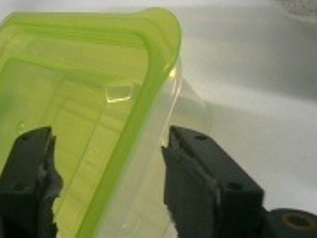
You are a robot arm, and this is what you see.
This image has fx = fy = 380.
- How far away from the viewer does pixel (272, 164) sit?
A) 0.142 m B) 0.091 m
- A)
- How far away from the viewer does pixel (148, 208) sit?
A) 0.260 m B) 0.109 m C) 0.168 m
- C)
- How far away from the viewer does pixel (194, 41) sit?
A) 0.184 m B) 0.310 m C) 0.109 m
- A)
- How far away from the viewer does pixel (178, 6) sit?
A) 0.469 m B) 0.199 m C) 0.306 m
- B)
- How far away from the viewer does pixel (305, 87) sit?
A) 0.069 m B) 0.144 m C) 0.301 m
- B)
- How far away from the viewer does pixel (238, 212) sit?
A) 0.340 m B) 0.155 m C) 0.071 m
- C)
